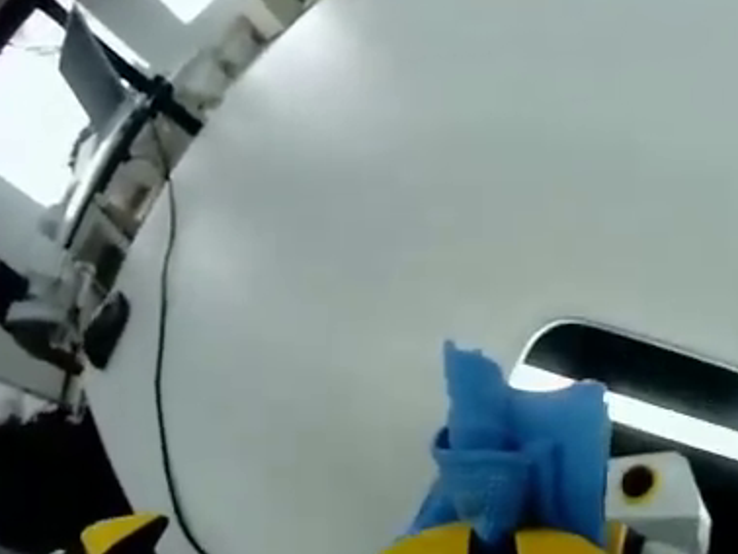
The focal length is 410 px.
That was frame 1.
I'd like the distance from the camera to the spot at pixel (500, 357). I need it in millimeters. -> 148 mm
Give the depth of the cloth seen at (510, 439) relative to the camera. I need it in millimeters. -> 99 mm
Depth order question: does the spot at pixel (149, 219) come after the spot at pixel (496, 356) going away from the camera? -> yep
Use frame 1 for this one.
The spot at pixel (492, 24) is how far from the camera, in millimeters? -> 275 mm
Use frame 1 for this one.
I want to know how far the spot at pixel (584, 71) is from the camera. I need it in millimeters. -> 196 mm
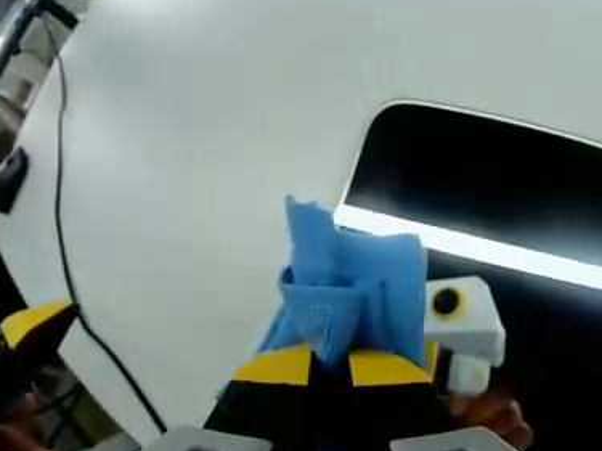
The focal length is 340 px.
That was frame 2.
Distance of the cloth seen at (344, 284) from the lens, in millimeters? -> 112 mm
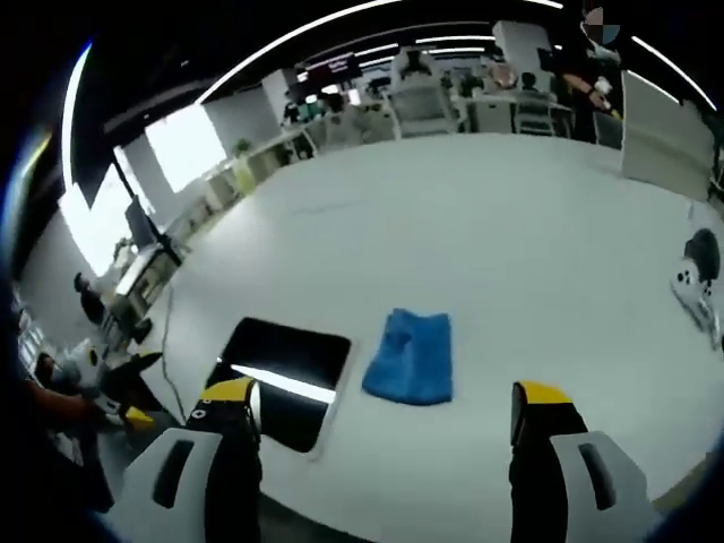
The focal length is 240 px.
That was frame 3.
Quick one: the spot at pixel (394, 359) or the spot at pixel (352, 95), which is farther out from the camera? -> the spot at pixel (352, 95)
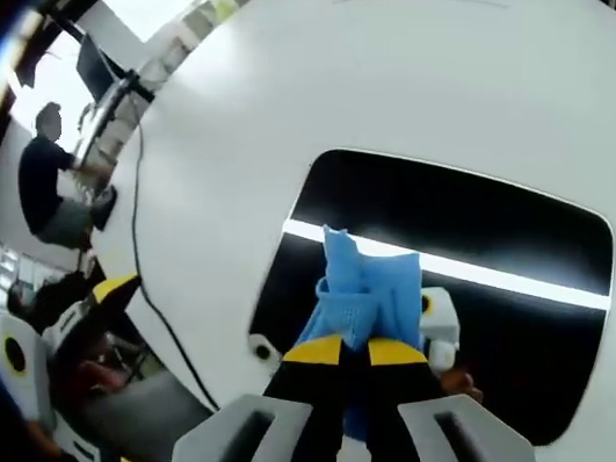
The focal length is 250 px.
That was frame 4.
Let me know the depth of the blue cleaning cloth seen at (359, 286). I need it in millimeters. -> 107 mm
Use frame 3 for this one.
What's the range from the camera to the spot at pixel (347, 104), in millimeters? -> 2132 mm
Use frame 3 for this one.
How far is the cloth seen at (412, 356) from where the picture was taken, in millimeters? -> 248 mm
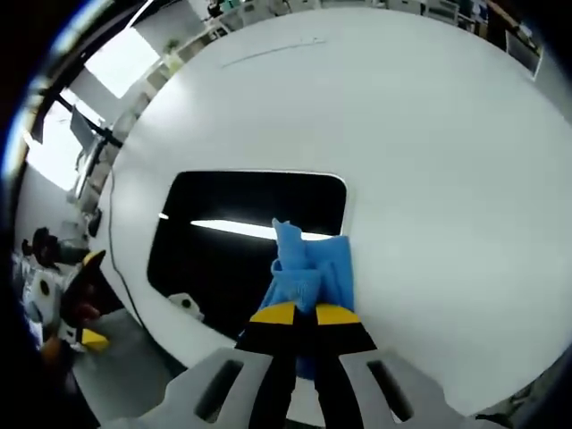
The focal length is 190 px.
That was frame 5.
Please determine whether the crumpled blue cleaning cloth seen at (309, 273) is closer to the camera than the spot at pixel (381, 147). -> yep
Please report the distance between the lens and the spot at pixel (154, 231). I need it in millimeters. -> 215 mm
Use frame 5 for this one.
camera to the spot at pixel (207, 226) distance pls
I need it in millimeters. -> 179 mm
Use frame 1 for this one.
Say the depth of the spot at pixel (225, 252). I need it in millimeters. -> 319 mm
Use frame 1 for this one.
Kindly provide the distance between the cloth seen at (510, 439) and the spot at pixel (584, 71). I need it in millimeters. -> 212 mm
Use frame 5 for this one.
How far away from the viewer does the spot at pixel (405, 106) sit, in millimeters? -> 164 mm
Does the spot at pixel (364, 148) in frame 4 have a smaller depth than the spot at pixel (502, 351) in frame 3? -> yep
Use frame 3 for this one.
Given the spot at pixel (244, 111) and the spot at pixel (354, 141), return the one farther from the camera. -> the spot at pixel (244, 111)
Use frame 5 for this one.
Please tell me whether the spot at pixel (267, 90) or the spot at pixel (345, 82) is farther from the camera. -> the spot at pixel (267, 90)
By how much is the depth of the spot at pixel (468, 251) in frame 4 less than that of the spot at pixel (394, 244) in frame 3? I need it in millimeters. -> 299 mm
